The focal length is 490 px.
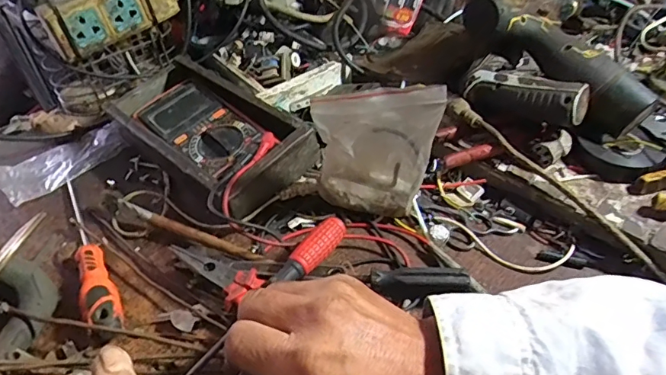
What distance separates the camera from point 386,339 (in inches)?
10.29

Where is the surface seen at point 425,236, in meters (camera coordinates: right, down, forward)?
(0.081, 0.043, 0.430)

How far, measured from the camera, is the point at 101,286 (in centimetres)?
38.0

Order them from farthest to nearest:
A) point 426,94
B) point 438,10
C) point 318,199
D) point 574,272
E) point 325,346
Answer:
1. point 438,10
2. point 318,199
3. point 574,272
4. point 426,94
5. point 325,346

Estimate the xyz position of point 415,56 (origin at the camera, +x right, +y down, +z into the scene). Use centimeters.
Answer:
(9.6, -15.3, 57.0)

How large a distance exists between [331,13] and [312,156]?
218 mm

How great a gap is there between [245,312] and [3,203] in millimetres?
344

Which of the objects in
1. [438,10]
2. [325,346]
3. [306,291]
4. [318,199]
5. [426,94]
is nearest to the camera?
[325,346]

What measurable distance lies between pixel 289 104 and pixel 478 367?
37.7 cm

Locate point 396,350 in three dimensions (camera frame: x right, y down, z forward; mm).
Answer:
(34, 87, 261)

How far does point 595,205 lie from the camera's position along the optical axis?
42.8 cm

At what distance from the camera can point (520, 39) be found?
0.49 metres

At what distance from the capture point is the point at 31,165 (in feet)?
1.68

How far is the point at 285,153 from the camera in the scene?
0.44 meters

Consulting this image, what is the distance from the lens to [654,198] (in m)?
0.41

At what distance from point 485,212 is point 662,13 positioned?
377 mm

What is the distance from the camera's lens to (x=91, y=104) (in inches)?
23.02

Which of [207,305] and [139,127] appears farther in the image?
[139,127]

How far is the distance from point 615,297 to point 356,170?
21.8 centimetres

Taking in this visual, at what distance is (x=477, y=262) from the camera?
1.378ft

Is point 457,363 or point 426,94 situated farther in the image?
point 426,94

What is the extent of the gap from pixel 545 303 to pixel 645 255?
158mm

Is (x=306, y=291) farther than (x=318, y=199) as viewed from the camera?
No
